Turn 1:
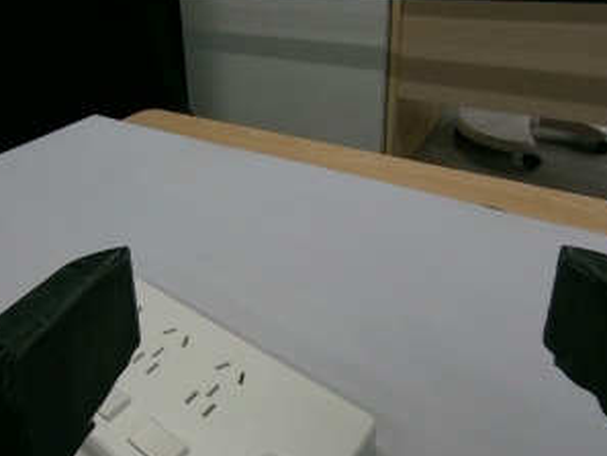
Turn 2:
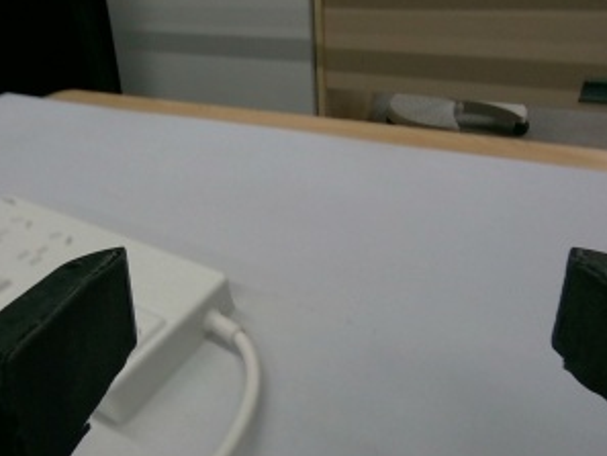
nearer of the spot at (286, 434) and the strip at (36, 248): the spot at (286, 434)
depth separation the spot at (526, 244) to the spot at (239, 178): 95 mm
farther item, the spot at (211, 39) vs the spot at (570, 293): the spot at (211, 39)
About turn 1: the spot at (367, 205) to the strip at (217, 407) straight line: 241 mm
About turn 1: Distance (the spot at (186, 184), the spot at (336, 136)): 1261 mm
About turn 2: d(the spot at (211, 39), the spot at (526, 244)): 1539 mm
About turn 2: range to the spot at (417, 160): 405 mm
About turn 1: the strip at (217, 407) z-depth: 214 mm
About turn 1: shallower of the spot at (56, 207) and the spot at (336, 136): the spot at (56, 207)
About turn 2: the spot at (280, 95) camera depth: 1620 mm
